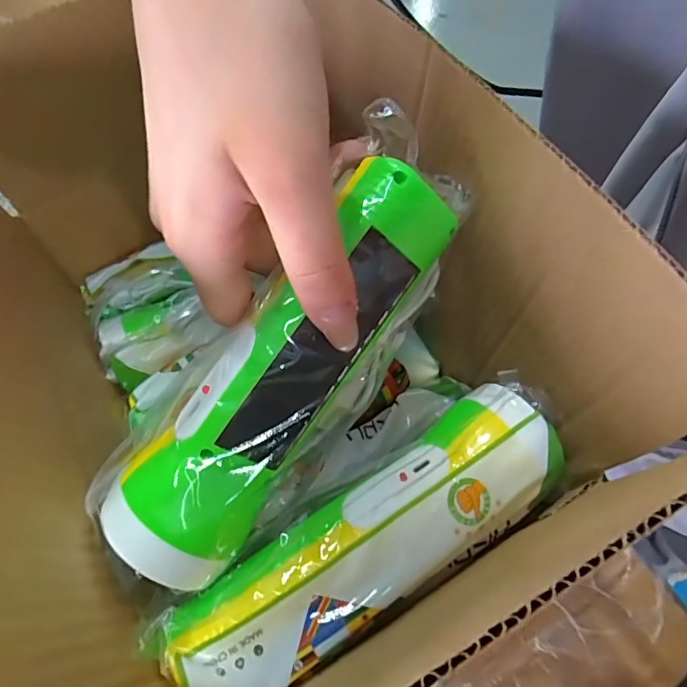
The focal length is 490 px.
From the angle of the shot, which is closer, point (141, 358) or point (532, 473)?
point (532, 473)

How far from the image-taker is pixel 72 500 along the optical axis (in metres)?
0.17

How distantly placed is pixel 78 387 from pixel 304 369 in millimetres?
134

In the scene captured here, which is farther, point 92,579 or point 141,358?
point 141,358

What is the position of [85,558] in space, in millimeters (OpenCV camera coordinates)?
(-86, 71, 161)

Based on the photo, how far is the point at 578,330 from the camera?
17.9cm

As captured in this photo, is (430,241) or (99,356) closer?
(430,241)

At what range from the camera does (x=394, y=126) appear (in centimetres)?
18.3

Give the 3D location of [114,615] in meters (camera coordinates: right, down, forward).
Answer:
(-0.075, 0.089, 0.159)

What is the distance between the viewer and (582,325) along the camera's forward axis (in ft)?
0.58

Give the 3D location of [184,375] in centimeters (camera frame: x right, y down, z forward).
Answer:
(-8.8, 1.7, 26.7)

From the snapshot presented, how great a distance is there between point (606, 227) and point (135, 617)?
0.20 meters

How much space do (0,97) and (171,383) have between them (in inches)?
5.99

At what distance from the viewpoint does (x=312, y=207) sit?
0.14 m

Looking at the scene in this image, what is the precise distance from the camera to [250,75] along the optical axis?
121 millimetres

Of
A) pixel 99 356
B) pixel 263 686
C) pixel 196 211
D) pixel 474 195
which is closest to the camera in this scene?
pixel 196 211

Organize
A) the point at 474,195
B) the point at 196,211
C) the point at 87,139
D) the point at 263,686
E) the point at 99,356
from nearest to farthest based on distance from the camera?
the point at 196,211 → the point at 263,686 → the point at 474,195 → the point at 87,139 → the point at 99,356

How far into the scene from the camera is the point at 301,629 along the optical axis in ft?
0.57

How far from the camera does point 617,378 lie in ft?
0.56

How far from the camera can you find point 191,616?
0.574 ft

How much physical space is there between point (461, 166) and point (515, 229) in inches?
1.35

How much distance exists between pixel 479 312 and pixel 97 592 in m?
0.19

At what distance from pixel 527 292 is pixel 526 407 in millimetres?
48
